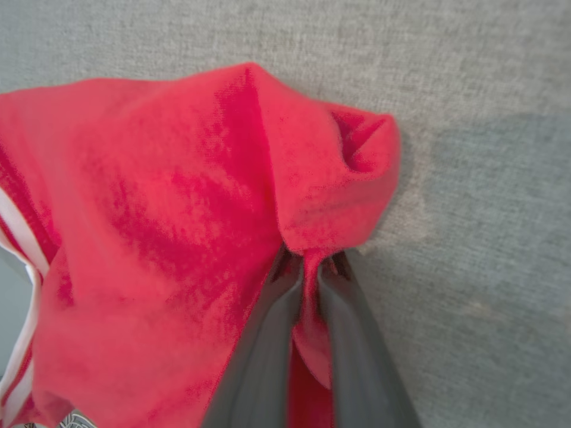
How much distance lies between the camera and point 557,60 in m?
0.060

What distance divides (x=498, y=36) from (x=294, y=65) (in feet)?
0.181

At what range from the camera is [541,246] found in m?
0.069

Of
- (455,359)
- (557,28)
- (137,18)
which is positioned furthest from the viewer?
(137,18)

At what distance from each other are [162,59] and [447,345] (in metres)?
0.145

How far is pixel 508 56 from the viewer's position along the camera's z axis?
0.066 meters

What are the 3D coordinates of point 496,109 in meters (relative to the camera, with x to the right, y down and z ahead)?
(0.053, -0.026, 0.069)

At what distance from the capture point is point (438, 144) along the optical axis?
7.7 centimetres

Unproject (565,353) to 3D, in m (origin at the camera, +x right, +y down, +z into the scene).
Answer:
(0.073, 0.036, 0.070)

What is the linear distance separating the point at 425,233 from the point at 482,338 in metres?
0.034

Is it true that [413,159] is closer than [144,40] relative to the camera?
Yes

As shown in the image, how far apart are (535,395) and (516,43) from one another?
0.093 metres

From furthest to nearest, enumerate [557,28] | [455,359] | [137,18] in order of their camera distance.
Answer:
[137,18]
[455,359]
[557,28]

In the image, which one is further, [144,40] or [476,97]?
[144,40]

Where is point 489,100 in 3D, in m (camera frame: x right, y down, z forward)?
(0.051, -0.029, 0.070)

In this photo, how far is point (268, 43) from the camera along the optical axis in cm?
9.5

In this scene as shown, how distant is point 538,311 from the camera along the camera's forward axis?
0.072 meters

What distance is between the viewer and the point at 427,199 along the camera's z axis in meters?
0.081

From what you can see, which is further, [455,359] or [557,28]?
[455,359]

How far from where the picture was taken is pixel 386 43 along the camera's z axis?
78 millimetres

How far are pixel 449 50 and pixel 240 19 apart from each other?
0.219 feet

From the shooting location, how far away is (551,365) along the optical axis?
0.072 meters
